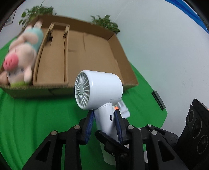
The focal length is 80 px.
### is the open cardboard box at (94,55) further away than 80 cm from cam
Nope.

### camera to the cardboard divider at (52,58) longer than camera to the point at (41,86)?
Yep.

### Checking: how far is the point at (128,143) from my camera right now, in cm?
6.5 cm.

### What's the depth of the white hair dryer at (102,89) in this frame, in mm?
99 mm.

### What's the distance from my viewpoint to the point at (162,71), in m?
0.542 m.

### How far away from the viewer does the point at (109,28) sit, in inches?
32.7 in.

